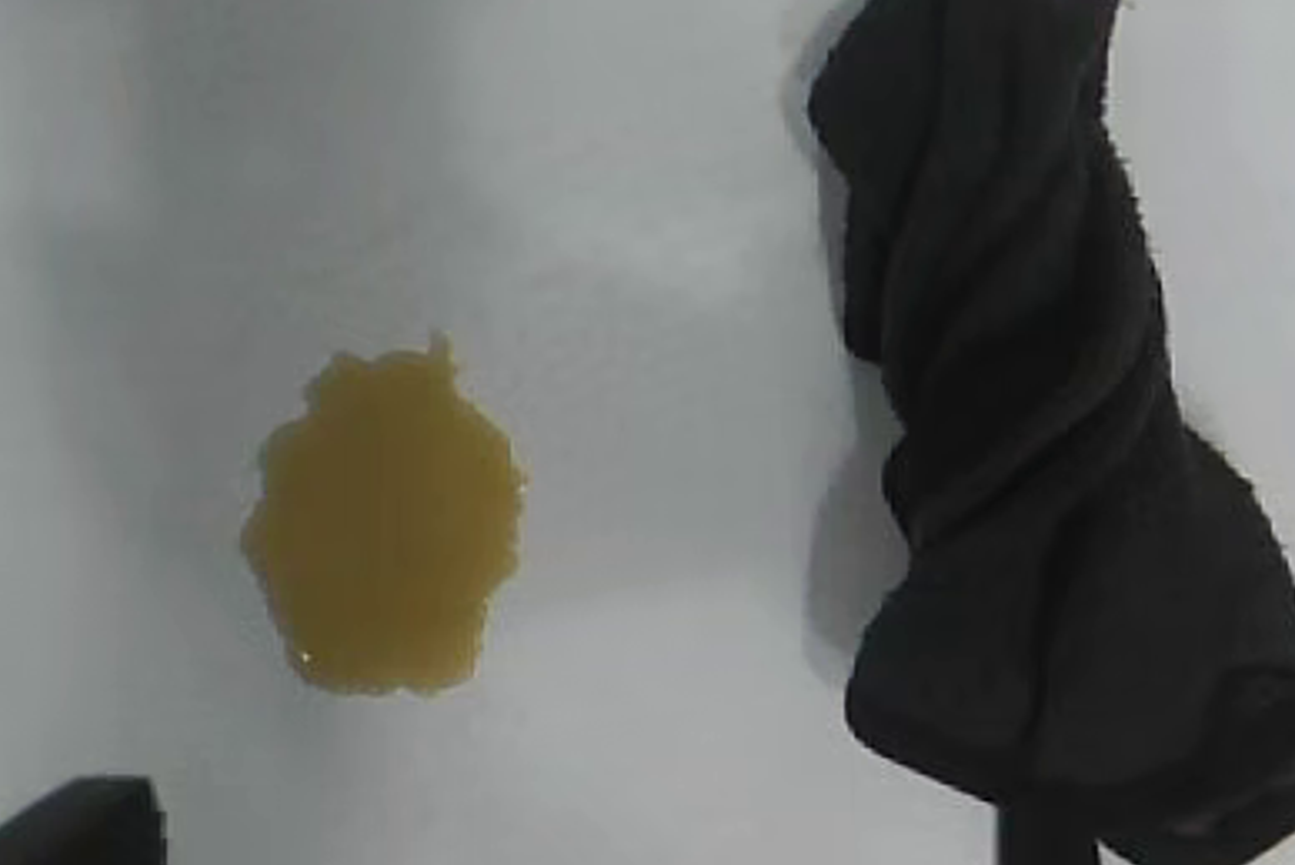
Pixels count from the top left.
I need the width of the stain at (385, 522). No need to be exact. Just about 0.05 m.
What's the range from the camera to the rag at (1049, 459)? No need to be exact. Its depth is about 0.24 m.
